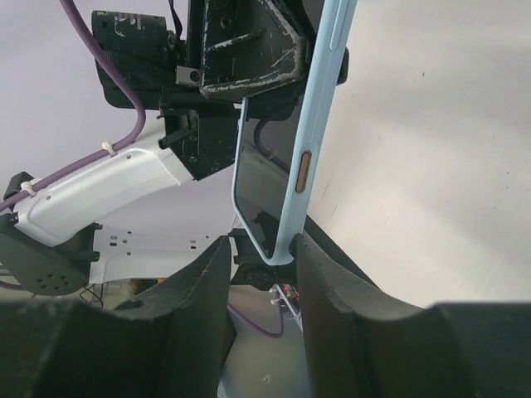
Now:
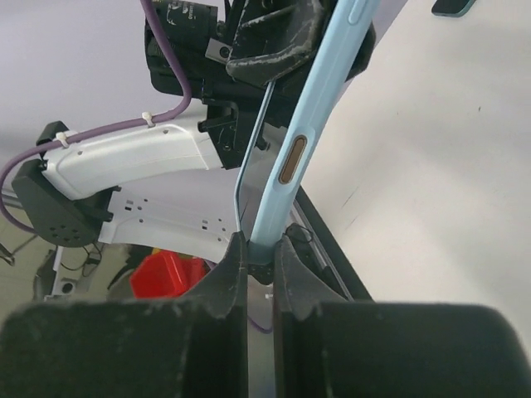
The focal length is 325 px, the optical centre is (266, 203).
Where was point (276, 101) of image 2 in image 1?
moved
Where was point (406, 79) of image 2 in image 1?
[352, 62]
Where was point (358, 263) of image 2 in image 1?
[351, 249]
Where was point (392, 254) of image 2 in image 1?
[380, 231]
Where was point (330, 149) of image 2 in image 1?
hidden
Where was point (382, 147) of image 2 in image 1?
[346, 132]
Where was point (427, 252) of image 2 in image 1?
[411, 221]
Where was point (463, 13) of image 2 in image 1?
out of view
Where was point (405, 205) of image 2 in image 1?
[380, 182]
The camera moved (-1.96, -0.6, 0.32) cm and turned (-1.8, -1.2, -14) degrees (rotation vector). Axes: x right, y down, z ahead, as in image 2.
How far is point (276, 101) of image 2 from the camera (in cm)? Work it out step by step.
Match in image 1: it moved, so can't triangulate
Depth ~ 18.3 cm
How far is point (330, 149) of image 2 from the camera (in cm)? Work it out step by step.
Match in image 1: hidden, so can't triangulate
Depth ~ 63.7 cm
